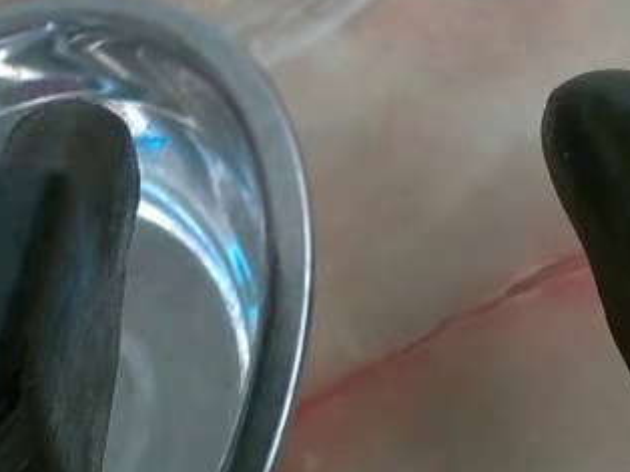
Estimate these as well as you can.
Query: Which of the spot at pixel (x=568, y=428) and the spot at pixel (x=55, y=260) is at the front, depth-wise? Tell me briefly.
Result: The spot at pixel (x=55, y=260).
Query: Which of the spot at pixel (x=464, y=37) and the spot at pixel (x=476, y=468) is at the front, depth-wise? Tell me briefly.
Result: The spot at pixel (x=476, y=468).
Query: Which of the spot at pixel (x=241, y=17) and the spot at pixel (x=454, y=37) is at the front, depth-wise? Tell me briefly.
Result: The spot at pixel (x=454, y=37).
Query: If I'm looking through this camera, how far away is the spot at pixel (x=103, y=87)? Answer in a sentence.
Result: The camera is 15.9 cm from the spot at pixel (x=103, y=87).
Query: how far is the spot at pixel (x=476, y=468) from the spot at pixel (x=454, y=37) in real life
Tell me briefly.
Result: Straight line: 9.1 cm.
